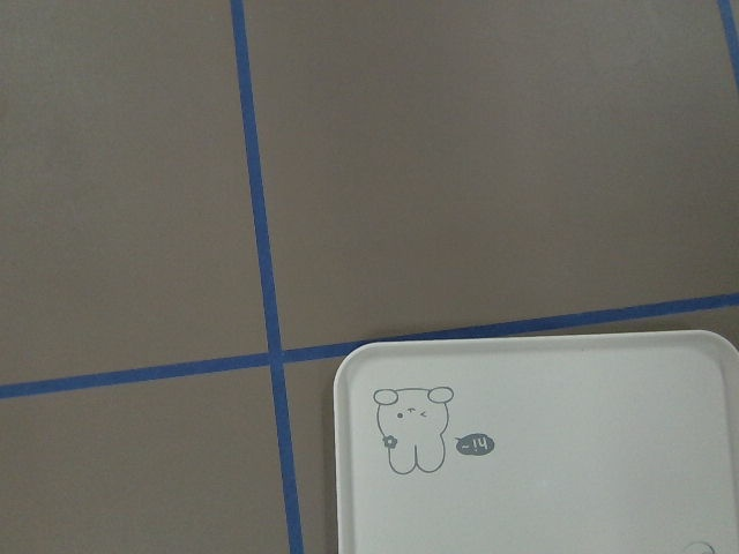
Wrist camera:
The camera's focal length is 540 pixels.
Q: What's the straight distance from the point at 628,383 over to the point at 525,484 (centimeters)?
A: Best guess: 10.9 centimeters.
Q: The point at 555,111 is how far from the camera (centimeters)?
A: The depth is 43.2 centimeters.
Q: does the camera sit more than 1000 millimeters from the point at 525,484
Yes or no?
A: no
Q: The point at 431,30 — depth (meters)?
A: The camera is 0.438 meters from the point at 431,30.
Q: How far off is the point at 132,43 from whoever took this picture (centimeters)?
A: It's about 43.3 centimeters away.
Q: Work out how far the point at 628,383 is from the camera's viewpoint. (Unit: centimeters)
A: 40.6 centimeters, roughly.
